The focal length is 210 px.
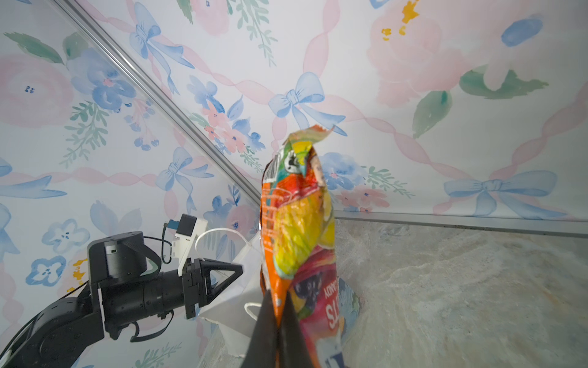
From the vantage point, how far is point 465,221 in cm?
44.8

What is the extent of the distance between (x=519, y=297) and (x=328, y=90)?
1.495ft

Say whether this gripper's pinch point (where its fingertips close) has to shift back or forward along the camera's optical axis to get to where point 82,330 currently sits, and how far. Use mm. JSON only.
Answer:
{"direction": "forward", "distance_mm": 169}

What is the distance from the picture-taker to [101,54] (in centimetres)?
55.5

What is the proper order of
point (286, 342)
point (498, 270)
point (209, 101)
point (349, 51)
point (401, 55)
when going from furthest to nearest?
point (209, 101), point (498, 270), point (349, 51), point (401, 55), point (286, 342)

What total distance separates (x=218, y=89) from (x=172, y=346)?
726 mm

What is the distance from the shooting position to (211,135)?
70.1 cm

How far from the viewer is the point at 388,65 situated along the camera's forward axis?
0.321 m

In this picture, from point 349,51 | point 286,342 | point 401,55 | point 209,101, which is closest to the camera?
point 286,342

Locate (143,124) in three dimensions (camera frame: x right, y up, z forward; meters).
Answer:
(-0.401, 0.167, 0.614)

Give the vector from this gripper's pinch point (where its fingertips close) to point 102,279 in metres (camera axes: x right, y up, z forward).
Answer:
(-0.249, -0.076, 0.199)

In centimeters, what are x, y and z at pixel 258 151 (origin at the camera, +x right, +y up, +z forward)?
(-6.5, 9.7, 65.5)

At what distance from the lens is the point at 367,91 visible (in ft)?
1.195

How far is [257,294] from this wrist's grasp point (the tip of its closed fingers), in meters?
0.354

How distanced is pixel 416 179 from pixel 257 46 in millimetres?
426

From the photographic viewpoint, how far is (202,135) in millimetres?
718

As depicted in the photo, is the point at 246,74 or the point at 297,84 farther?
the point at 246,74

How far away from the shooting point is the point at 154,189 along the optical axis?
0.624m

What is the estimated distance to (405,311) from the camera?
408 mm

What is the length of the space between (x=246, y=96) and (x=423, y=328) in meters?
0.580

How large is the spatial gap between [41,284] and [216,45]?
617mm

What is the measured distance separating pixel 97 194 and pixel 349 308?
0.651 m

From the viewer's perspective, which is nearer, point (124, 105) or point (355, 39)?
point (355, 39)

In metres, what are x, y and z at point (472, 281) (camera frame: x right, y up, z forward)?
(0.357, -0.166, 0.378)

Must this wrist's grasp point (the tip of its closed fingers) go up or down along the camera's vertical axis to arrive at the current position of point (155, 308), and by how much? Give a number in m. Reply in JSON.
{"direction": "down", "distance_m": 0.129}

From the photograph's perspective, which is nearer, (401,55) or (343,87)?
(401,55)

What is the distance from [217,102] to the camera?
1.857ft
